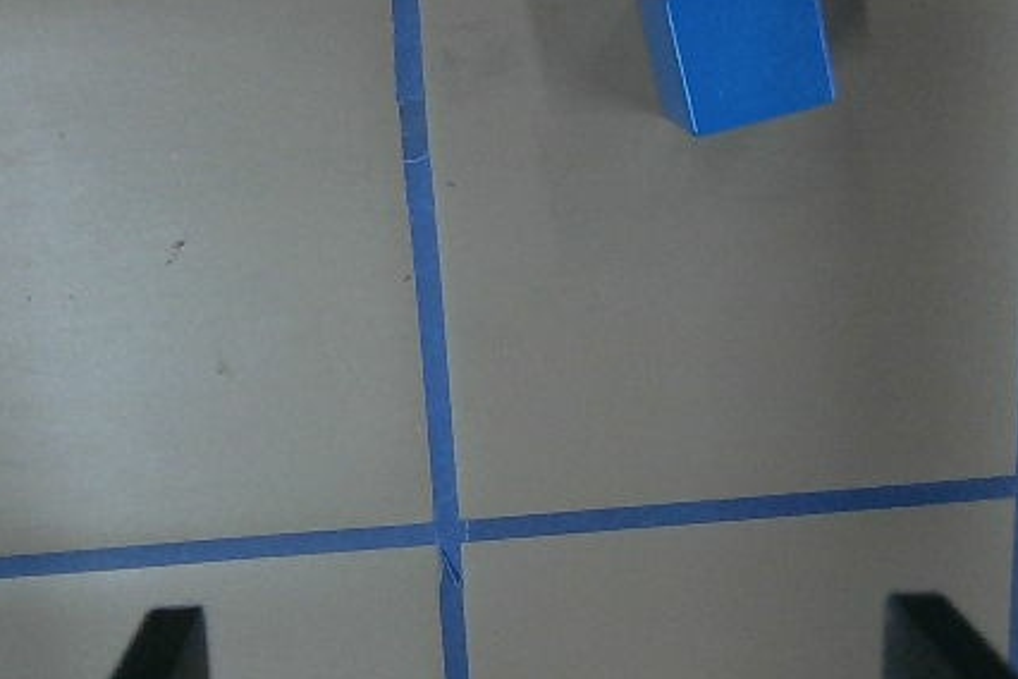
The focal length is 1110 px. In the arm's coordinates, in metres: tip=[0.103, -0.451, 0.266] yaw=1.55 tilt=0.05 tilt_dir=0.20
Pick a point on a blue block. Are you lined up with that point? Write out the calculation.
Blue block: at (734, 39)
Spot straight below the gripper: (481, 264)
Gap right in the image ~ 0.081 m
Gap up in the image ~ 0.084 m
Image right, in the arm's axes = (cos(yaw), sin(yaw)) = (cos(1.55), sin(1.55)) = (0.021, 1.000)
Image up, in the arm's axes = (-sin(yaw), cos(yaw)) = (-1.000, 0.021)
Move = gap right * image right + gap up * image up = 0.081 * (0.021, 1.000) + 0.084 * (-1.000, 0.021) = (-0.082, 0.083) m
Goal = tip + move = (0.103, -0.451) + (-0.082, 0.083) = (0.021, -0.368) m
Length of the move = sqrt((-0.082)**2 + 0.083**2) = 0.117 m
Lined up (within 0.02 m)? 0.117 >= 0.02, so no
